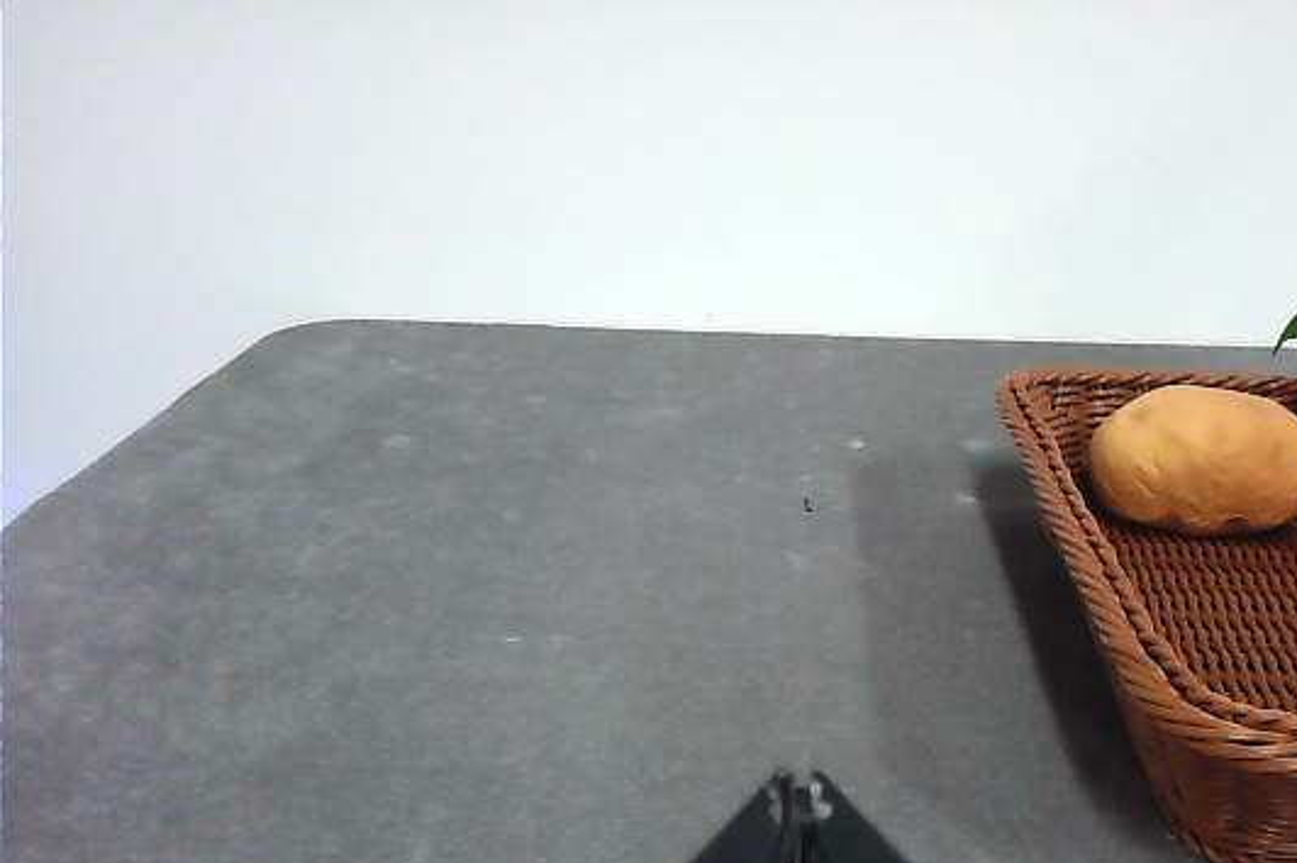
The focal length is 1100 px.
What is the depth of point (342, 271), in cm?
72.8
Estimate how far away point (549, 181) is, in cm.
70.7
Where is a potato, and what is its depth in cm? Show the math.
Location: (1200, 461)
Opposite edges: (1194, 531), (1218, 387)
Apparent size = √((1218 − 1194)² + (531 − 387)²) = 146 px
Physical size ≈ 6.1 cm
Distance from the camera = focal length × physical size / apparent size = 1100 × 6.1 / 146 = 46.0 cm
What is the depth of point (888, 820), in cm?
32.9
